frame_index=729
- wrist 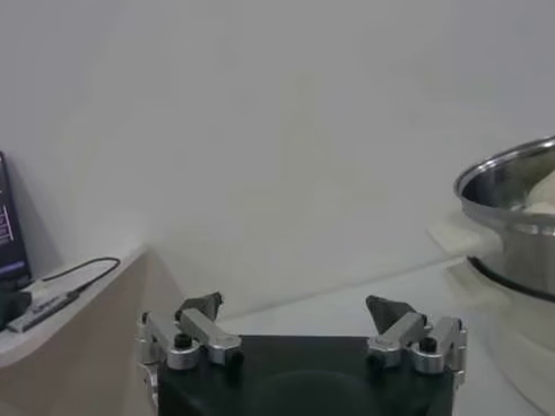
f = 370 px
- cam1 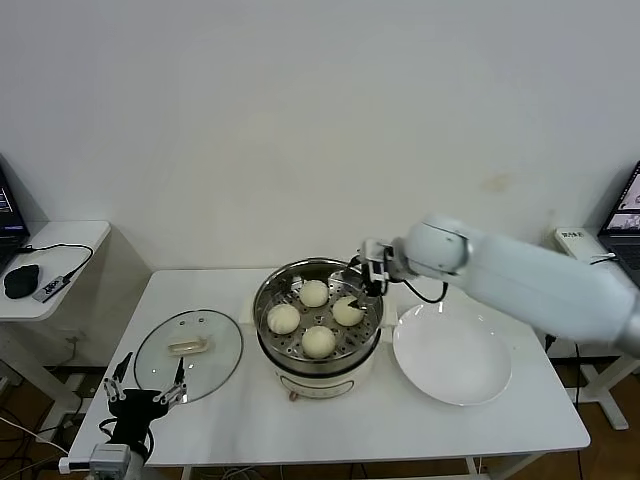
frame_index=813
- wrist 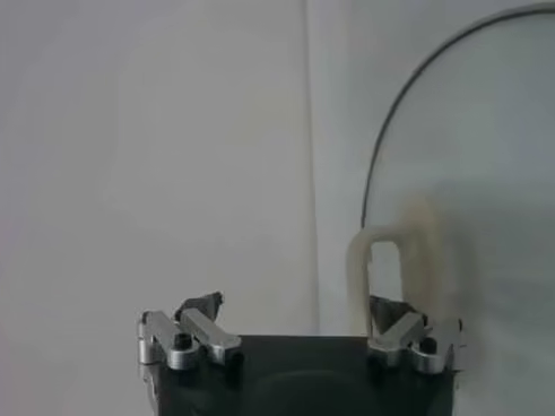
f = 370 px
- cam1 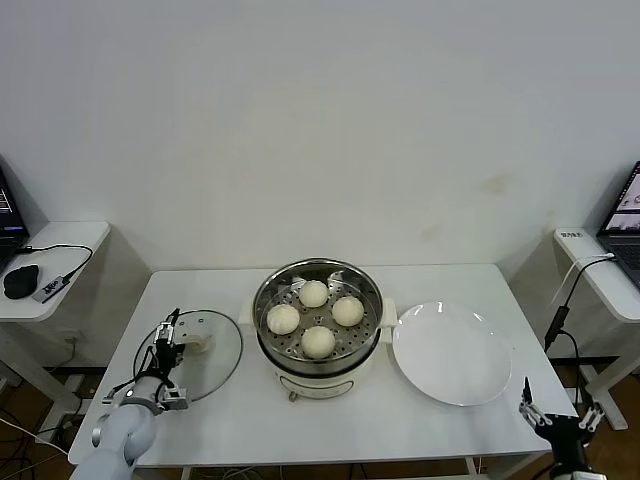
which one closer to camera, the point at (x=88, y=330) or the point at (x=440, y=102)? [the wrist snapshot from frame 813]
the point at (x=440, y=102)

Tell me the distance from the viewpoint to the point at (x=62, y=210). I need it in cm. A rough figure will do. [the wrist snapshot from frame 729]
approximately 74 cm

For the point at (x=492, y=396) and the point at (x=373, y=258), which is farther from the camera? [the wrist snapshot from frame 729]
the point at (x=373, y=258)

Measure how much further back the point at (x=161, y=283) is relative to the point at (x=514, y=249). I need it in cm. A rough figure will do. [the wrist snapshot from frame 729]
approximately 46 cm

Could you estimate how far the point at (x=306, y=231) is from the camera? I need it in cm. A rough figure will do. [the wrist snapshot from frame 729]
approximately 70 cm

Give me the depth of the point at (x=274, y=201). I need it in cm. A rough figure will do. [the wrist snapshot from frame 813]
approximately 51 cm

